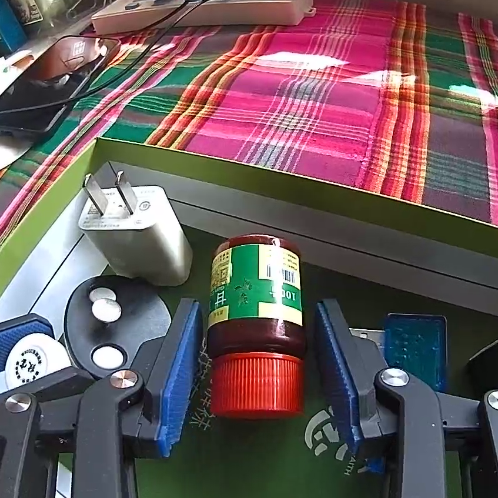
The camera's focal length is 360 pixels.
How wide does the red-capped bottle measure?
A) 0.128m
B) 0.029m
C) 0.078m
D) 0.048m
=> B
